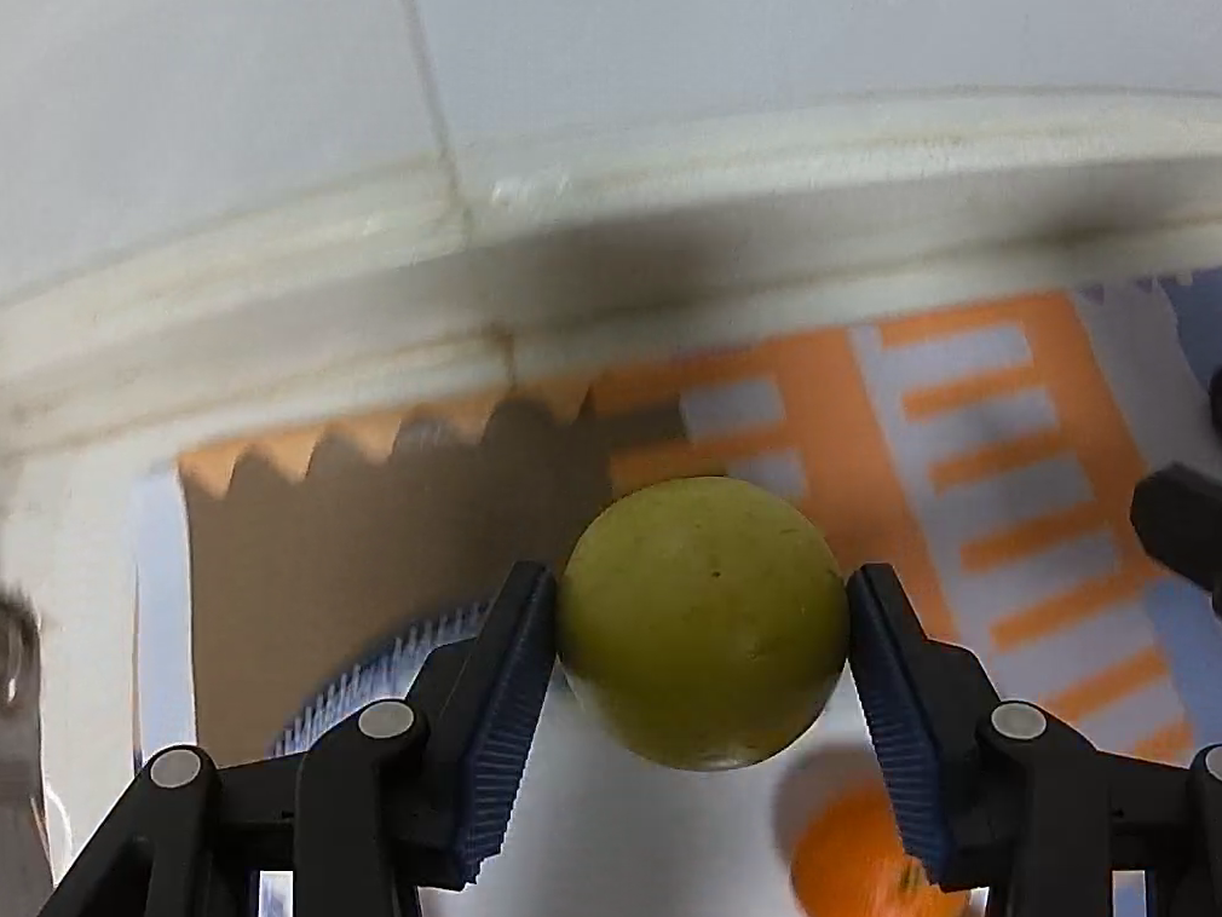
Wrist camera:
What should the robot do to move the green-yellow round fruit at (705, 620) to where the orange at (860, 888) is? Give the distances along the camera's left/right, up/down and forward/back. I need it in centimeters. Answer: 3.0 cm right; 6.4 cm down; 2.2 cm forward
Would you say the green-yellow round fruit at (705, 620) is narrower than 2.5 cm? Return a boolean. Answer: false
